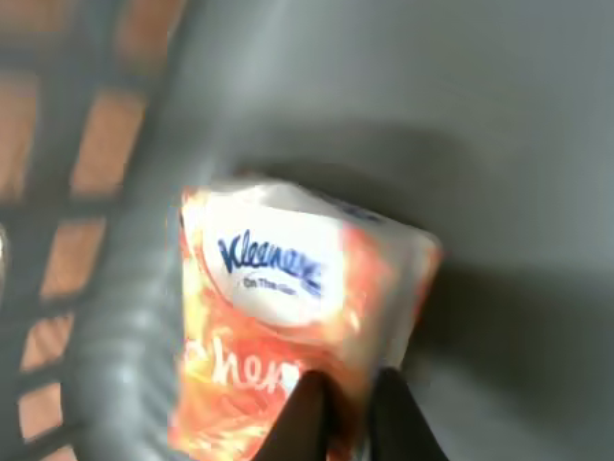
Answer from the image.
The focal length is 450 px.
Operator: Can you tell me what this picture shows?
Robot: An orange and white Kleenex tissue pack sits in a grey basket with slotted sides, with dark gripper tips at the bottom edge of the view.
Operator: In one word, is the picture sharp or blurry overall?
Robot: Blurry
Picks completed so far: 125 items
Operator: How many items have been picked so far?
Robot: 125 items
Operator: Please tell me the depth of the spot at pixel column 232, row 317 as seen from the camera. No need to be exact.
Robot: 9 cm
